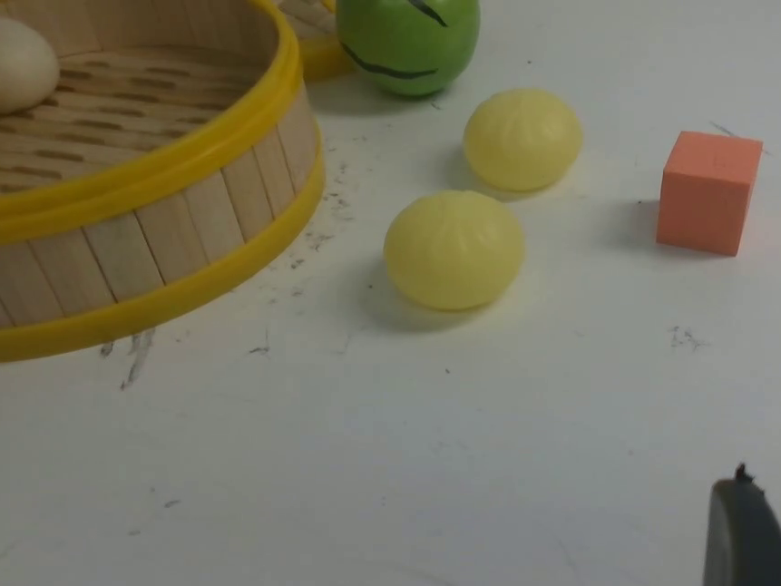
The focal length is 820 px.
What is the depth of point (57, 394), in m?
0.300
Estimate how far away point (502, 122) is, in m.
0.364
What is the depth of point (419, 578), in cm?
23.8
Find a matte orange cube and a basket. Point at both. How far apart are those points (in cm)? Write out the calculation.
Matte orange cube: at (712, 164), depth ≈ 32.8 cm
Basket: at (103, 205), depth ≈ 28.7 cm
Difference across the image ≈ 22.3 cm
Depth difference = 32.8 - 28.7 = 4.1 cm
Total distance = sqrt(difference across the image^2 + depth difference^2) = sqrt(22.3^2 + 4.1^2) = 22.7 cm
